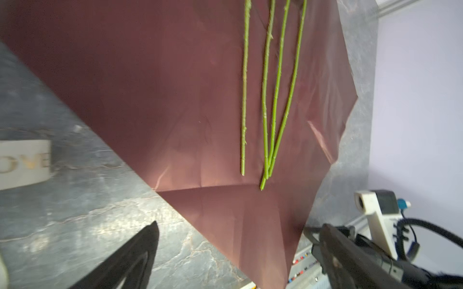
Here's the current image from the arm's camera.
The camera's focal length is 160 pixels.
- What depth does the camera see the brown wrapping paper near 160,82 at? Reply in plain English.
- Looks like 16.7 cm.
